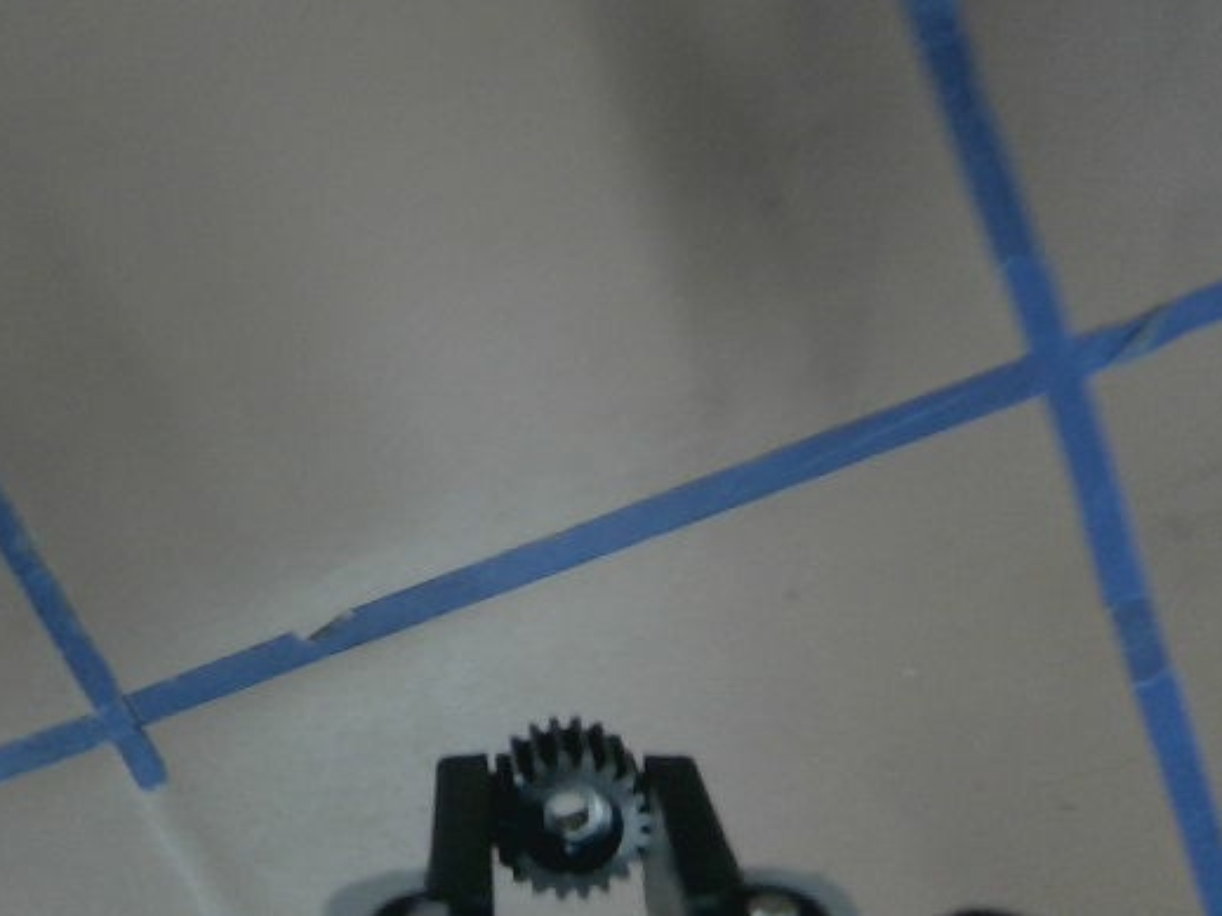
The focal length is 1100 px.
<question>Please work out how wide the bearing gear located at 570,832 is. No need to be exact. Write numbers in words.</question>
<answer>two centimetres</answer>
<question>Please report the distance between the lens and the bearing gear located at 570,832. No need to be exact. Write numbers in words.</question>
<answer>fourteen centimetres</answer>
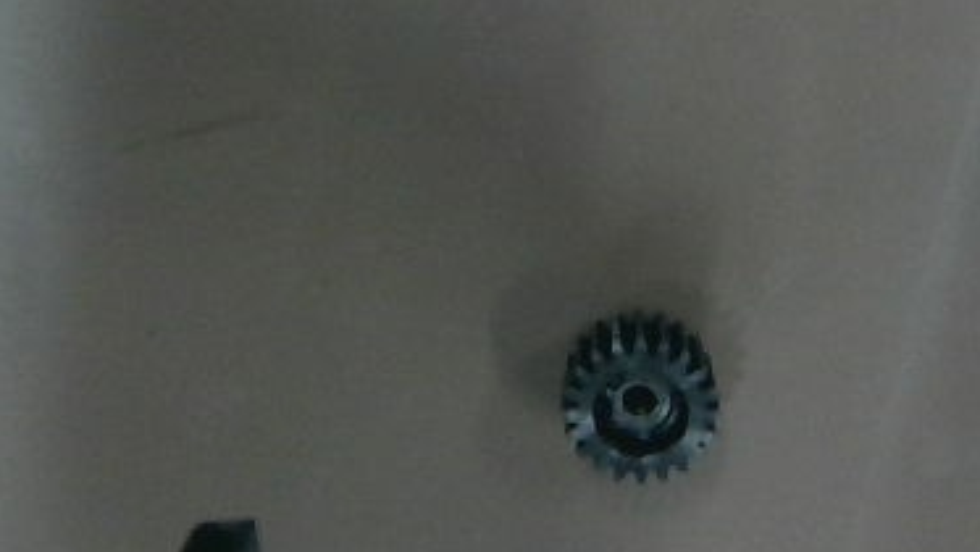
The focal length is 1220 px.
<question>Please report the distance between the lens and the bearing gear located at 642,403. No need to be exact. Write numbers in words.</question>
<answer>seventeen centimetres</answer>
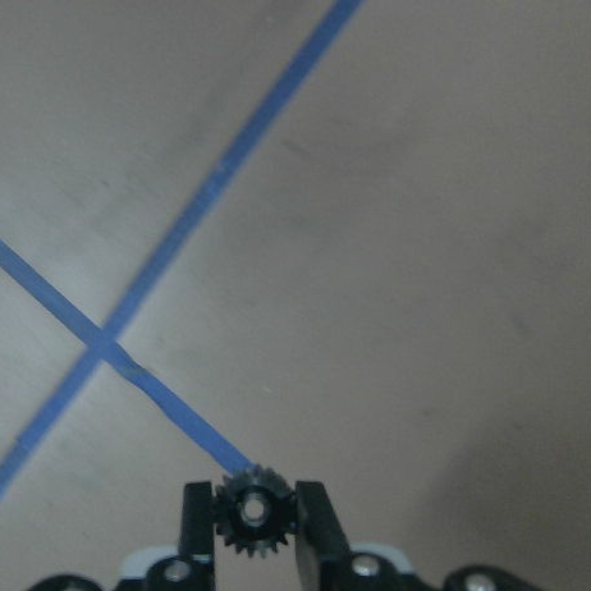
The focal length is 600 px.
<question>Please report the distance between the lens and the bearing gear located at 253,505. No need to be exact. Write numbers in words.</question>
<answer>fifteen centimetres</answer>
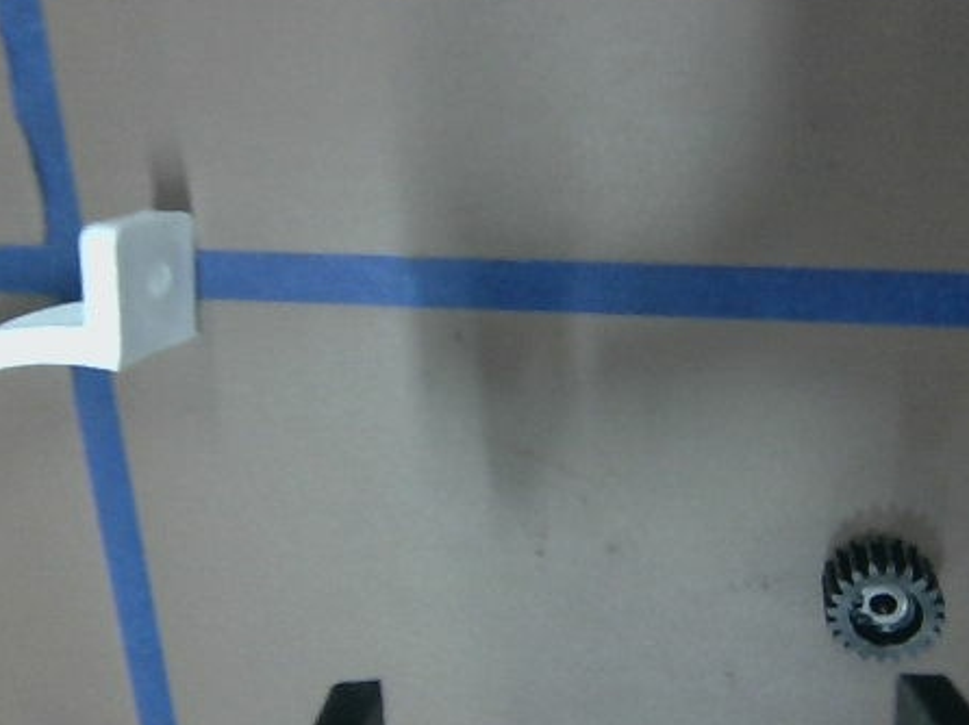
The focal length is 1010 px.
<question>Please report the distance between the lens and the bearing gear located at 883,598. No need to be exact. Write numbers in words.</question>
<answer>nineteen centimetres</answer>
